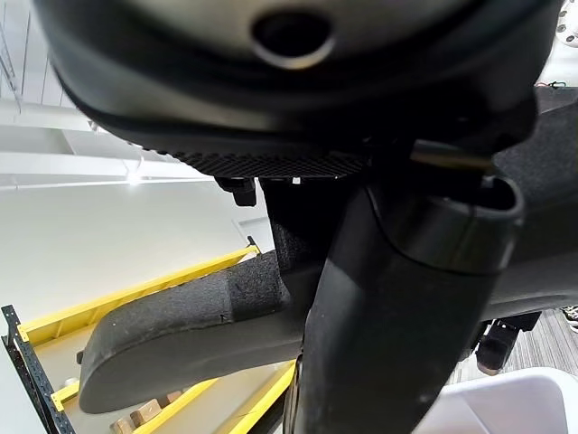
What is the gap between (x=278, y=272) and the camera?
0.348ft

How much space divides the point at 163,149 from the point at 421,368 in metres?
0.087

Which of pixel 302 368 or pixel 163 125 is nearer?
pixel 163 125

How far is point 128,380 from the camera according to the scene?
128 millimetres

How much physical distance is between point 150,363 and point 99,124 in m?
0.101

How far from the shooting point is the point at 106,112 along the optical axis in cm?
6.2

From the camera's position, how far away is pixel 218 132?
0.208 feet

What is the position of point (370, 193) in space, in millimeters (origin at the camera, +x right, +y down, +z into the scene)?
(16, -8, 63)

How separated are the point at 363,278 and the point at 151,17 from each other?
0.068 meters

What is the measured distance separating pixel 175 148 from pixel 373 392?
84mm

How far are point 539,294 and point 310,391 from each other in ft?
0.295

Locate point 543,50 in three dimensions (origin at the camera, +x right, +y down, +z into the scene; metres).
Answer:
(0.049, -0.037, 0.055)

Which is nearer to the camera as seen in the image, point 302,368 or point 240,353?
point 302,368

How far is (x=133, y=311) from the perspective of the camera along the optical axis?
4.79 inches

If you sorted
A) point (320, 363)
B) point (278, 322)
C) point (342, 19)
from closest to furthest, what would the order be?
1. point (342, 19)
2. point (320, 363)
3. point (278, 322)

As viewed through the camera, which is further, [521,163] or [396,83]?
[521,163]

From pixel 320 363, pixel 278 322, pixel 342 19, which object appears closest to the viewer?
pixel 342 19

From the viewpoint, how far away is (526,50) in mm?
52

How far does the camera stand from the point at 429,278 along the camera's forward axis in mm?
63

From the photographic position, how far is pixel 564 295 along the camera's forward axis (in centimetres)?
10.6

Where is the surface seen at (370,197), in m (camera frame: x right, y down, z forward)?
(0.016, -0.007, 0.063)

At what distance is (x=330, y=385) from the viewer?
0.080 metres

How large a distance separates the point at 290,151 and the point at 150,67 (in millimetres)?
33
